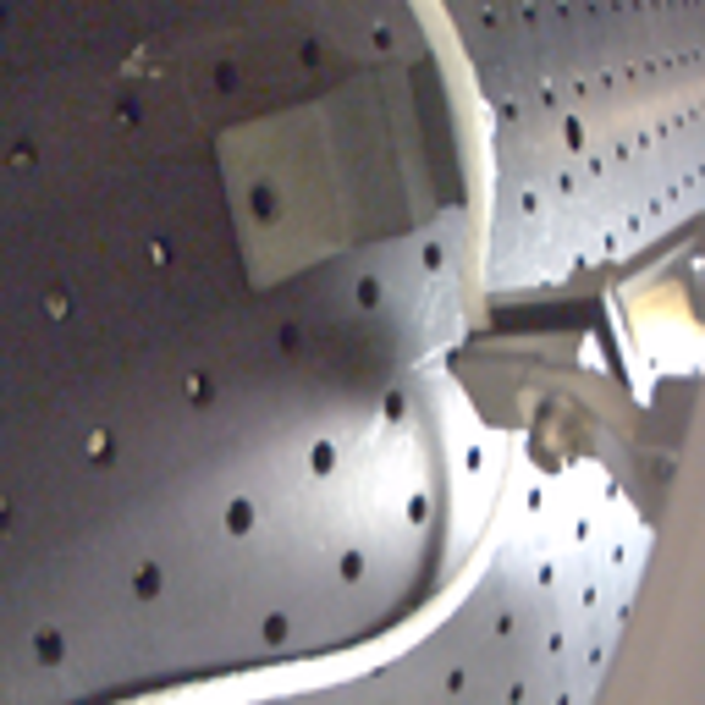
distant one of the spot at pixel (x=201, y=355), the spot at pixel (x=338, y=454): The spot at pixel (x=338, y=454)
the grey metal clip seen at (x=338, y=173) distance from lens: 13.7cm
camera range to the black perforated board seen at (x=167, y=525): 12.0cm
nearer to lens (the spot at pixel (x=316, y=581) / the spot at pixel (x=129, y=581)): The spot at pixel (x=129, y=581)
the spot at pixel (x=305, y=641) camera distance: 14.0cm
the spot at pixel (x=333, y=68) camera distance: 14.2cm
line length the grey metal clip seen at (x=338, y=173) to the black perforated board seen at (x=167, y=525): 7.3cm
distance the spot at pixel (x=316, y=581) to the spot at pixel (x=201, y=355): 5.2cm
